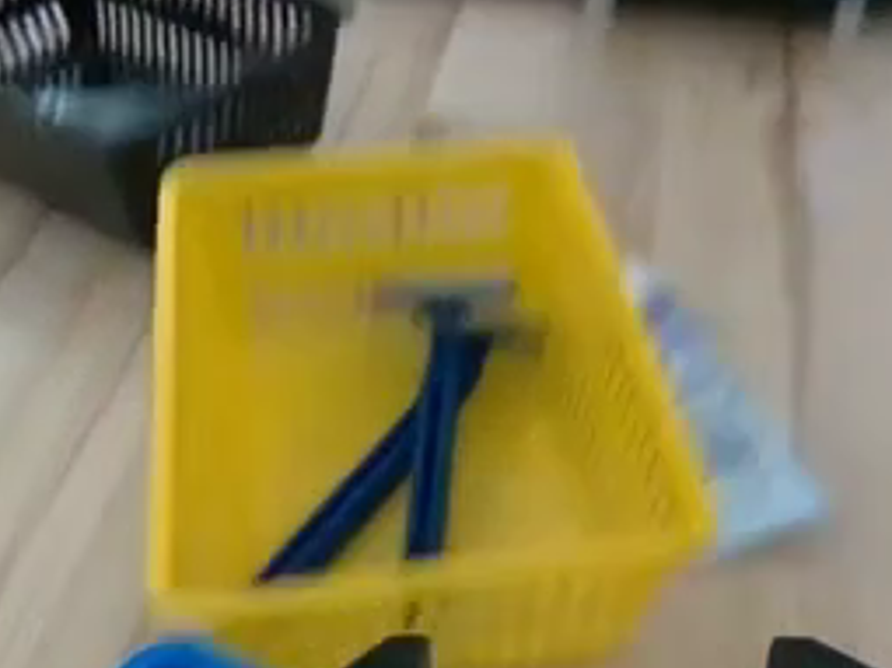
Q1. What's the minimum gripper opening that fits around the yellow bin seen at (295, 232)? Reply in plain English.
A1. Close to 113 millimeters.

Q2. What distance is the yellow bin seen at (295, 232) from the camera at? Reply in plain English.
A2. That's 319 millimeters.

